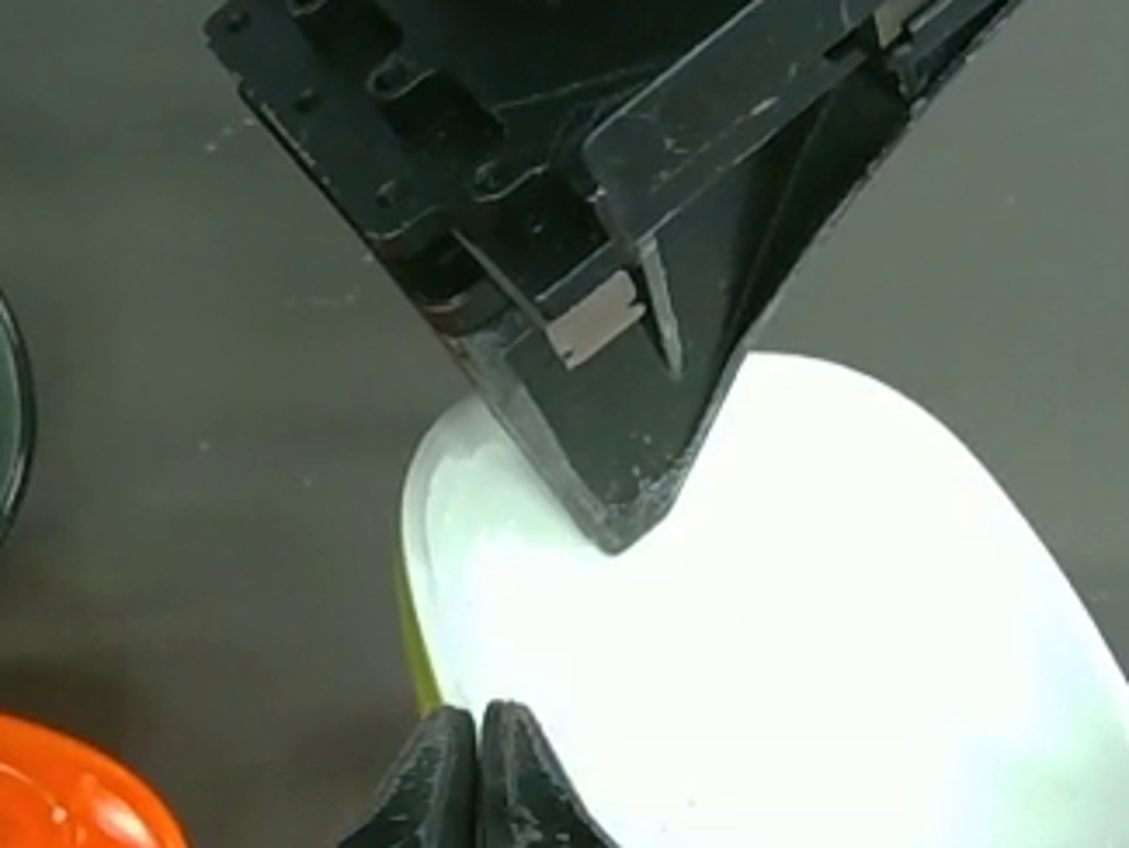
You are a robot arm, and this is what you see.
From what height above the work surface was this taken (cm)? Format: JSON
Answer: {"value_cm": 34.9}
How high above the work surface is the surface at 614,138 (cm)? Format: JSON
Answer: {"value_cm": 24.4}
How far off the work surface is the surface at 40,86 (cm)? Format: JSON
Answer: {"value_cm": 0.0}
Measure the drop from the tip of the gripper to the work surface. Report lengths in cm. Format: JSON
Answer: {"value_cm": 21.2}
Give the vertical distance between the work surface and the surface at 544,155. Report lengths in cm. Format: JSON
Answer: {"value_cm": 23.9}
